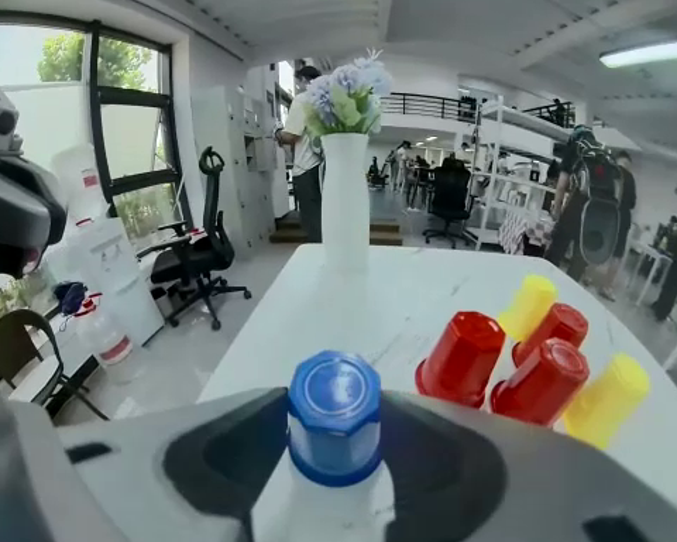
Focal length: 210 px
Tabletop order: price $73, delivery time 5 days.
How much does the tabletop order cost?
The tabletop order costs $73.
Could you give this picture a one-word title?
Workspace
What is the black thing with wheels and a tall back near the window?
It's an office swivel chair.
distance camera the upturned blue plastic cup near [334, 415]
0.09 m
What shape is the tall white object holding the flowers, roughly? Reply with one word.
Cylindrical
